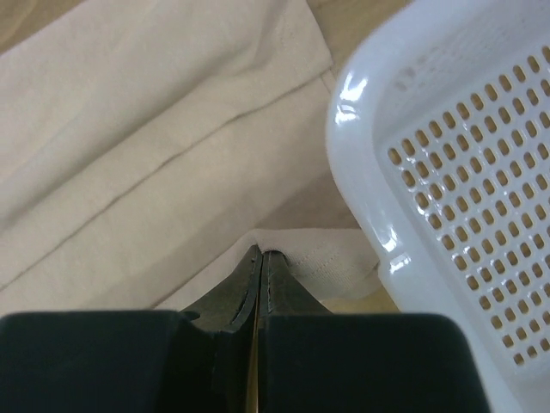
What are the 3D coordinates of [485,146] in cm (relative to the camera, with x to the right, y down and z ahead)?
(12.4, -3.7, 19.9)

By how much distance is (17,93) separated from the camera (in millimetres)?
198

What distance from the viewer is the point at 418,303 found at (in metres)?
0.117

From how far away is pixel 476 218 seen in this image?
0.205m

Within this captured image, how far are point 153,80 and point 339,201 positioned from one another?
5.22 inches

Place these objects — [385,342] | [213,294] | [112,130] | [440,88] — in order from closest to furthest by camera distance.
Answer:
[385,342] < [213,294] < [440,88] < [112,130]

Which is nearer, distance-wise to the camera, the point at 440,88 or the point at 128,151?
the point at 440,88

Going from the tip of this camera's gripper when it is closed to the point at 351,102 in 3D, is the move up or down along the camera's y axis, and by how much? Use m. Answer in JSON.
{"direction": "up", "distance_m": 0.052}

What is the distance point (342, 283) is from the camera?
0.522 feet

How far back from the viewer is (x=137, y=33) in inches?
7.66

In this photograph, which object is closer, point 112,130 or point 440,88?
point 440,88

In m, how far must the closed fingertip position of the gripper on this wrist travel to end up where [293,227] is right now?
0.065

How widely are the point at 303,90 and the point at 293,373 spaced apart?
19.1 centimetres

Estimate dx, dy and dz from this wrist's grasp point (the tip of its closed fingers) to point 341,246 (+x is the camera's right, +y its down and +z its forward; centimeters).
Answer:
(3.4, -0.2, 0.3)

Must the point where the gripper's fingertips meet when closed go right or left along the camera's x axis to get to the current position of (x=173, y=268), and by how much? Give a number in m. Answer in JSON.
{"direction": "left", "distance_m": 0.060}

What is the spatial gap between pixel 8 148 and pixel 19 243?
0.190 ft

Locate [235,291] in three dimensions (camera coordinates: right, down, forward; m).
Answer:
(-0.011, 0.022, 0.092)

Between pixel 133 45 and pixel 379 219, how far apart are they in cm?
17.4

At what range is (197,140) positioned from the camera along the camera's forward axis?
203 mm

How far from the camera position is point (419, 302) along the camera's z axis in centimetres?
11.7

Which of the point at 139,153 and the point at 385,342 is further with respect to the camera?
the point at 139,153

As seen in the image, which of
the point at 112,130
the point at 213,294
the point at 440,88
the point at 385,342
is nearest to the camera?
the point at 385,342

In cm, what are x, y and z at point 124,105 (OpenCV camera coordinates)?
(-9.0, -6.1, 20.0)

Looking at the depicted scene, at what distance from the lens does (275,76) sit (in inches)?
7.83

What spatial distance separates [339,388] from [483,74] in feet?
0.710

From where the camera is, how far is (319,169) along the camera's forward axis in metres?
0.207
